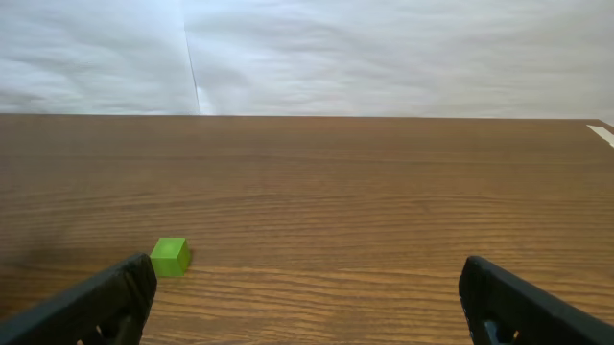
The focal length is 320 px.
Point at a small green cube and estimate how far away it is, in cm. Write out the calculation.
Position in the image: (169, 255)
Endpoints: (170, 238), (170, 275)
Span in pixels = 275 − 238 = 37 px
Actual span ≈ 3.5 cm
Depth = focal length × actual span / span in pixels = 320 × 3.5 / 37 = 30.3 cm
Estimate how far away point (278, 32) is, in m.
0.550
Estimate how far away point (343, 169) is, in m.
0.467
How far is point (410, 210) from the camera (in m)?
0.385
